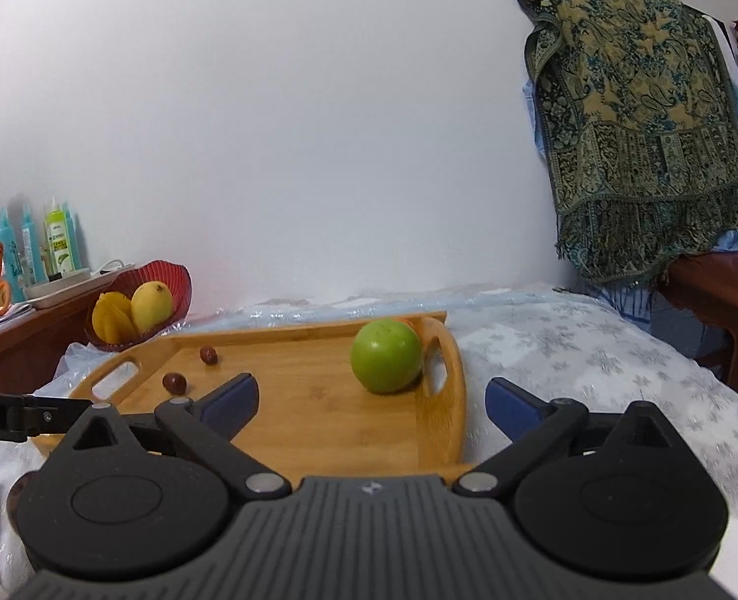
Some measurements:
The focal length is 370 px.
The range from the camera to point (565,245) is 0.547 metres.
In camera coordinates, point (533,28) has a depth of 0.553 metres.
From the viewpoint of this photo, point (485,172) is 0.657 metres away.
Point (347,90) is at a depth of 0.628 metres.
